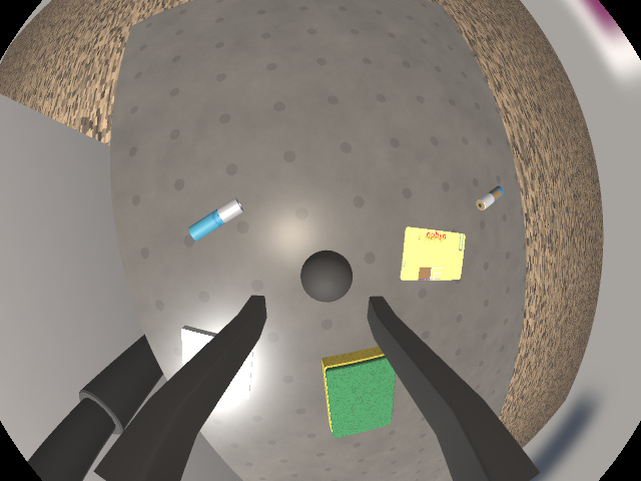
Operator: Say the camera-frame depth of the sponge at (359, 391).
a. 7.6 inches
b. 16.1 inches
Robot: a.
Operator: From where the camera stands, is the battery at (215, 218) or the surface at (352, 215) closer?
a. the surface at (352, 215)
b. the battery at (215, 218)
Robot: b.
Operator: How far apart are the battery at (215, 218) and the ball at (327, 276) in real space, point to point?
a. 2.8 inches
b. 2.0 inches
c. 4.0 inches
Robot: c.
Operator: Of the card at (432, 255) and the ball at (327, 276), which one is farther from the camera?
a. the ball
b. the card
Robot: b.
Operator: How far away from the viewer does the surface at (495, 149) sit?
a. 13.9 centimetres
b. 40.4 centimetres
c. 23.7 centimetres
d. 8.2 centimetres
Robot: c.
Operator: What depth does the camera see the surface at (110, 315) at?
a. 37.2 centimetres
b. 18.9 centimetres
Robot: a.
